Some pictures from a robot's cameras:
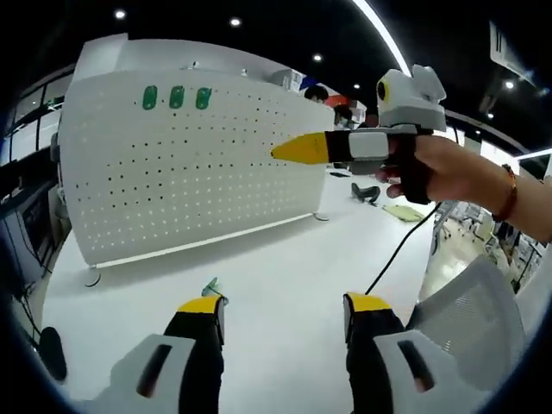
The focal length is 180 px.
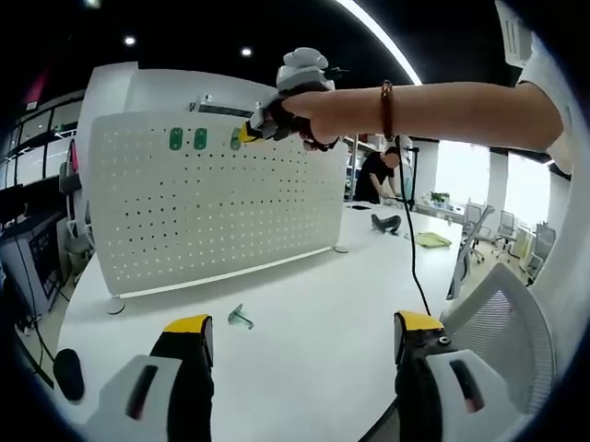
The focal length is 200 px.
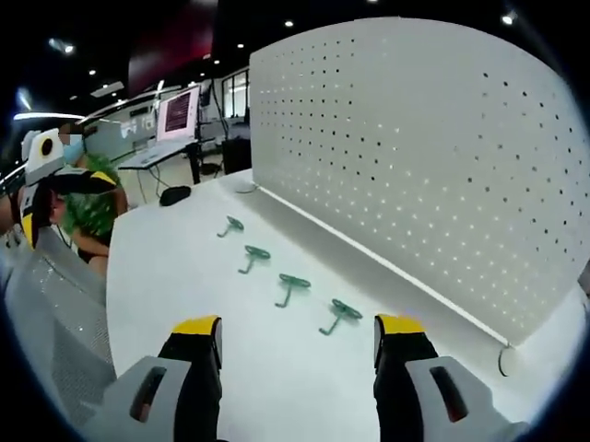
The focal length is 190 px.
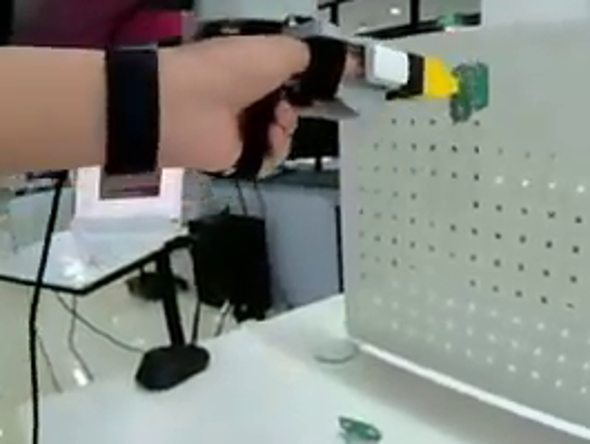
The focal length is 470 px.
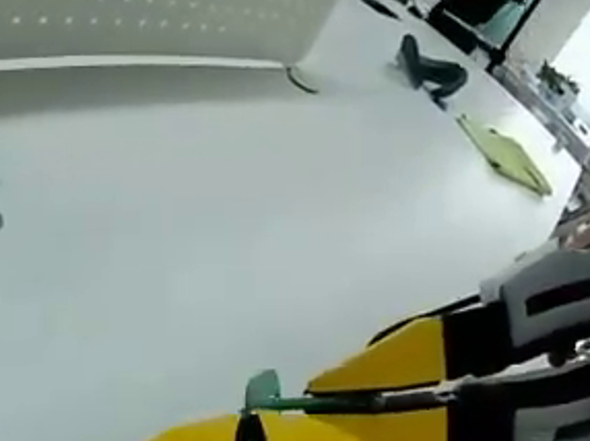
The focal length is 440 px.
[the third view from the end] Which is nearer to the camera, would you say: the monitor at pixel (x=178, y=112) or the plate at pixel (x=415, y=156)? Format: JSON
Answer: {"result": "plate"}
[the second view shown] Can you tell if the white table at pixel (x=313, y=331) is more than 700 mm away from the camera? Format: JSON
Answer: {"result": false}
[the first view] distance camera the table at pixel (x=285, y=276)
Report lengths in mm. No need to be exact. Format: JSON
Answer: {"result_mm": 338}
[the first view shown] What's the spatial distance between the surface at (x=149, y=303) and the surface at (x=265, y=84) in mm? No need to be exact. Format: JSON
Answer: {"result_mm": 485}
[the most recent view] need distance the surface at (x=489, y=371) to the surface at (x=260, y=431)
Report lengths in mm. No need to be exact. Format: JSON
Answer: {"result_mm": 76}
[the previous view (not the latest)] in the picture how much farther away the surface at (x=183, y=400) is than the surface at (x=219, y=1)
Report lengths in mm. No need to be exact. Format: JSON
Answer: {"result_mm": 270}
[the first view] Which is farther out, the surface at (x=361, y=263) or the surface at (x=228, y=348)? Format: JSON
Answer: {"result": "surface at (x=361, y=263)"}
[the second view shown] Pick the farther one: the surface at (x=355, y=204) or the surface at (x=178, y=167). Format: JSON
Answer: {"result": "surface at (x=355, y=204)"}
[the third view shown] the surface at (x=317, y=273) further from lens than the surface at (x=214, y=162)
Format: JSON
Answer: {"result": false}
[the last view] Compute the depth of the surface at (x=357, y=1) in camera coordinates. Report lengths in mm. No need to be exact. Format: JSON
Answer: {"result_mm": 1329}
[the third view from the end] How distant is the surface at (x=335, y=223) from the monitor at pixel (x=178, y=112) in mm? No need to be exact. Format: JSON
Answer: {"result_mm": 795}
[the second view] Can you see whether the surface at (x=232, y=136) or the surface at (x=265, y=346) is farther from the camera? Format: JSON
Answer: {"result": "surface at (x=232, y=136)"}
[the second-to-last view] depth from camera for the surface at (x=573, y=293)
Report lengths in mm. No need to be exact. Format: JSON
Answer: {"result_mm": 343}
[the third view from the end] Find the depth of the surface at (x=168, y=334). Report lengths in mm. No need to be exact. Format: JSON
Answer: {"result_mm": 176}
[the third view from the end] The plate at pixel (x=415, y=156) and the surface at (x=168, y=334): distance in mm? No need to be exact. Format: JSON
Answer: {"result_mm": 374}
